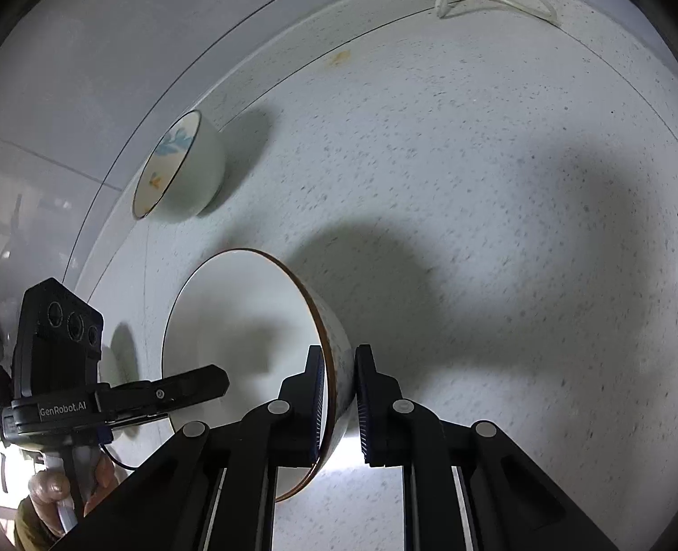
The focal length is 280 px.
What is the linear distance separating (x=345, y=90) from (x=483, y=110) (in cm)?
14.1

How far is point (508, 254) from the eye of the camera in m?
0.135

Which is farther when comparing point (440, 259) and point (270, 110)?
point (270, 110)

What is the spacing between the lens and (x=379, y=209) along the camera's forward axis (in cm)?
18.2

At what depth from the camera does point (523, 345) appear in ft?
0.392

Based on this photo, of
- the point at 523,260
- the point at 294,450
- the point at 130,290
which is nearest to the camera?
the point at 294,450

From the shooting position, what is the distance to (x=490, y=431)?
0.206 feet

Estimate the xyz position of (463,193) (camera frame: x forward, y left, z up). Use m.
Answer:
(0.157, -0.079, 0.053)

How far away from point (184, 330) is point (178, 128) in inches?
8.85

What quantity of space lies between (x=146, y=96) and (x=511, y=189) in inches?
16.07

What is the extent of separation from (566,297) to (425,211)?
103mm

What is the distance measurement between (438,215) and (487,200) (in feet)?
0.111

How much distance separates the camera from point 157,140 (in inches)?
11.90

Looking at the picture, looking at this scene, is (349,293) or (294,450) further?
(349,293)

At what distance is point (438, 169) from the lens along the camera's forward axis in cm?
16.8

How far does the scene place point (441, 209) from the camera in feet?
0.529

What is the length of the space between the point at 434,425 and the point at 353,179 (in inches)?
6.95

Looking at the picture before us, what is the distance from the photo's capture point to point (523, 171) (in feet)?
0.457

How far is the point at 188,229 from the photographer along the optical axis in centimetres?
29.9

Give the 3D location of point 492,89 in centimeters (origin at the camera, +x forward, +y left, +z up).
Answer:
(16.0, -12.7, 15.4)

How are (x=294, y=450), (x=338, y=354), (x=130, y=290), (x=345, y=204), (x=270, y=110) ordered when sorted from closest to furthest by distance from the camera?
(x=294, y=450) < (x=338, y=354) < (x=345, y=204) < (x=270, y=110) < (x=130, y=290)

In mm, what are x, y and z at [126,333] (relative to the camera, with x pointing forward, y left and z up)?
(314, 318, -85)

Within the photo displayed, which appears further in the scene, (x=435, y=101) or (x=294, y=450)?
(x=435, y=101)
